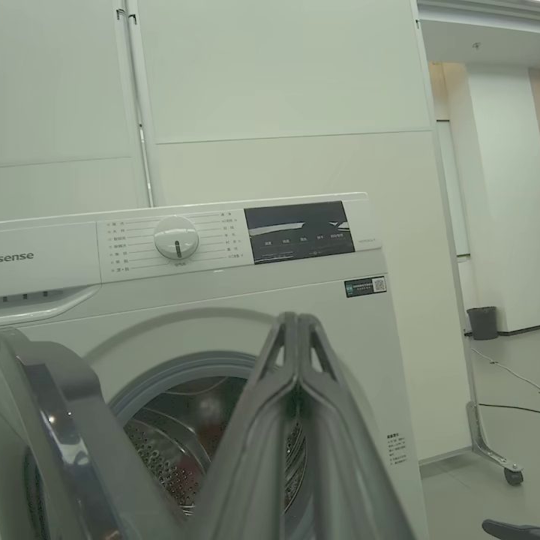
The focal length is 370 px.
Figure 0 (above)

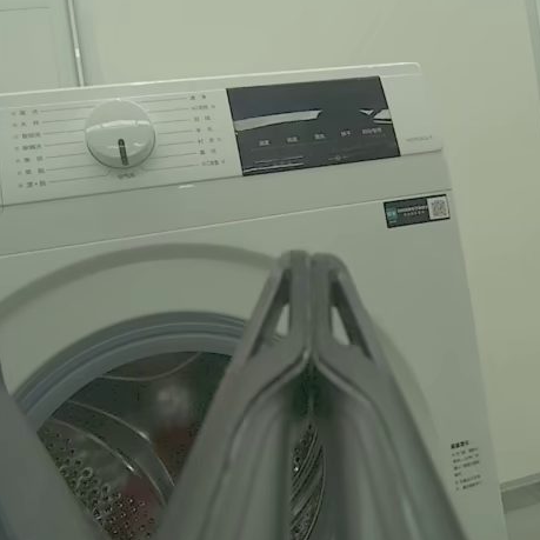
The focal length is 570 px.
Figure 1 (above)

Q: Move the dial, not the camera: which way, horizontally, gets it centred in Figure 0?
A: right
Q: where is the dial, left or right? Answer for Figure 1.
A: left
